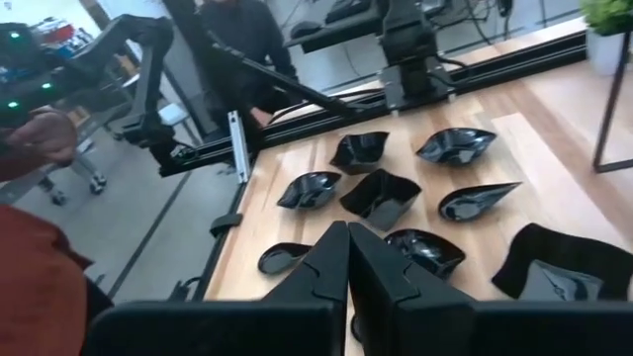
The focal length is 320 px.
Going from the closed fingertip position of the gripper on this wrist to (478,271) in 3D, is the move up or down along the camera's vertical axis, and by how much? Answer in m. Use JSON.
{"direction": "down", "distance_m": 0.080}

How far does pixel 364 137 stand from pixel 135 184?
9.599 ft

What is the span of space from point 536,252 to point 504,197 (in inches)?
3.86

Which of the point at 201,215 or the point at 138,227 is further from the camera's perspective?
the point at 138,227

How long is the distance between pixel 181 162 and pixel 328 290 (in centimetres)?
78.1

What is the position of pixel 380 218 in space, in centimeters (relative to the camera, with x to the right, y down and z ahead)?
(8.4, 5.1, 42.3)

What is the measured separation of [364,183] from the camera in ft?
1.504

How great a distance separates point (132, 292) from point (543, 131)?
2.044 metres

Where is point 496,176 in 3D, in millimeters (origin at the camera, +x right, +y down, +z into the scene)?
(242, -4, 428)

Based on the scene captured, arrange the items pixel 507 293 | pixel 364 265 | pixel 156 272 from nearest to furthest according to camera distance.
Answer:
pixel 364 265 < pixel 507 293 < pixel 156 272

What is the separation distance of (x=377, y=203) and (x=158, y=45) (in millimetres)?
627

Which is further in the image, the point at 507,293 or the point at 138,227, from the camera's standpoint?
the point at 138,227

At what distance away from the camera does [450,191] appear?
437 millimetres

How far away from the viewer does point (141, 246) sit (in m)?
2.109

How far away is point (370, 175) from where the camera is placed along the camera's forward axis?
46.3 centimetres

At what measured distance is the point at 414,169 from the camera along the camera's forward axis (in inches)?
19.48

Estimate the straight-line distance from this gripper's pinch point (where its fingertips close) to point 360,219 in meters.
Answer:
0.351

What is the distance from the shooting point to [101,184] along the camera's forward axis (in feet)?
10.419

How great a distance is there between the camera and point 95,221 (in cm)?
264.0

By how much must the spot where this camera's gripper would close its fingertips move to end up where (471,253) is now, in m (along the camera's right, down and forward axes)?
(0.164, 0.065, 0.249)

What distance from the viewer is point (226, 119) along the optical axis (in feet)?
2.237

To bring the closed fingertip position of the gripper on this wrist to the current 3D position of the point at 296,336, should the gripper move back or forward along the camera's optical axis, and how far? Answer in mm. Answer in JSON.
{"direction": "back", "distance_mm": 74}

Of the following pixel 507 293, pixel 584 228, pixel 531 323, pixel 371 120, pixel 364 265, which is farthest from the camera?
pixel 371 120

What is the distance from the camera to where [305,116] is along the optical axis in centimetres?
71.1

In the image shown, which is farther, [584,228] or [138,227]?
[138,227]

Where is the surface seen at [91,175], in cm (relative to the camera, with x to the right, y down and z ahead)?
(-225.5, -4.3, 317.5)

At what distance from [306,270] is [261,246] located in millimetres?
432
